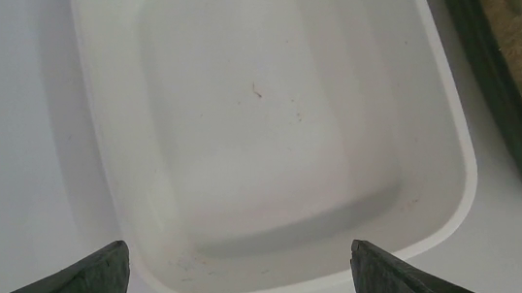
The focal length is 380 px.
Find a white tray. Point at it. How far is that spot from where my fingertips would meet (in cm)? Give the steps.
Where the fingertips would meet: pixel (238, 249), depth ~ 14.9 cm
White tray: pixel (277, 109), depth ~ 37.1 cm
Ahead = object depth - fingertip depth = 37.1 - 14.9 = 22.2 cm
Right of the fingertips ~ 3.4 cm
Down from the fingertips ~ -11.0 cm
Straight-line distance = sqrt(ahead**2 + right**2 + down**2) = sqrt(22.2**2 + 3.4**2 + (-11.0)**2) = 25.0 cm
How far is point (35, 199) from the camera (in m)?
0.396
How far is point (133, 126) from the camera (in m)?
0.374
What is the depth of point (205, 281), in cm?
32.5
